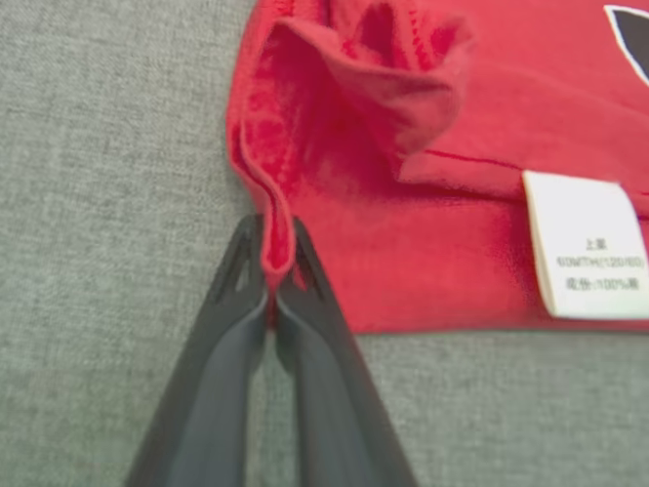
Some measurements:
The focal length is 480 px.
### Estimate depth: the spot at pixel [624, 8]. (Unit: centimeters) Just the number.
18.6

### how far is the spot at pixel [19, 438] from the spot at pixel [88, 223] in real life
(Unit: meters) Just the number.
0.043

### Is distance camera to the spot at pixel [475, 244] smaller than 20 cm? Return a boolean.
True

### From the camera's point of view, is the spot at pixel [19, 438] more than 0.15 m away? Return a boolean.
False

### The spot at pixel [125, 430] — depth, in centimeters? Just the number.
8.8

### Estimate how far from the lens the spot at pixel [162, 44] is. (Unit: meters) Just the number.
0.115

